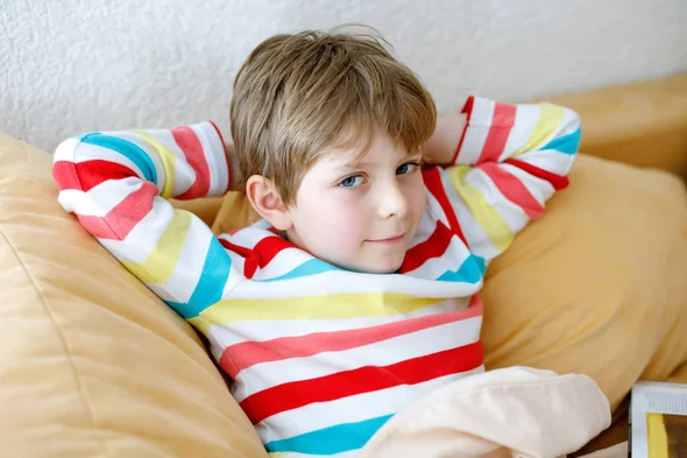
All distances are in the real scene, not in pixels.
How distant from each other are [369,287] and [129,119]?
44cm

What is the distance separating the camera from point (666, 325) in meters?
1.05

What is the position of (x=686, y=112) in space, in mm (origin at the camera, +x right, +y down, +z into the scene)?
(580, -197, 1316)

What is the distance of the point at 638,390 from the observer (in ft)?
3.29

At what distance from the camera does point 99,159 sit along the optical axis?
83cm

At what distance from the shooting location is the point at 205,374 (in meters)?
0.76

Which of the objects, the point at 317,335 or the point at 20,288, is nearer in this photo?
the point at 20,288

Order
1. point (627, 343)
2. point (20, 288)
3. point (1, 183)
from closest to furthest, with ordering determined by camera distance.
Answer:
1. point (20, 288)
2. point (1, 183)
3. point (627, 343)

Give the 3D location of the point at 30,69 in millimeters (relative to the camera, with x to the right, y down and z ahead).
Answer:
(-404, -206, 1004)

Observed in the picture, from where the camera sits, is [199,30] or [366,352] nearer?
[366,352]

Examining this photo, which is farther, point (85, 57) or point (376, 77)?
point (85, 57)

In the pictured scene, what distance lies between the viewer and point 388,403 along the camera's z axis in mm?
841

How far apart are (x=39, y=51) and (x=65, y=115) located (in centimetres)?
9

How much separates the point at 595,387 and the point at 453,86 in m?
0.62

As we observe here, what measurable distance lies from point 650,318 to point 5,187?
80cm

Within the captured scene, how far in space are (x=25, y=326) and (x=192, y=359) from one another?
178mm

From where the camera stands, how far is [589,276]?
3.35 feet

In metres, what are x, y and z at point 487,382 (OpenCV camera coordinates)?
(0.14, 0.15, 0.74)

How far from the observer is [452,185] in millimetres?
1032

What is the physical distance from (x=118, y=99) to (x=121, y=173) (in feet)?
0.83

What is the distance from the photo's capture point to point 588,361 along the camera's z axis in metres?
0.99

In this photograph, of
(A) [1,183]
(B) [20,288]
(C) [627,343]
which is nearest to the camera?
(B) [20,288]

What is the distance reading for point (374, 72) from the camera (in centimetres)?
85
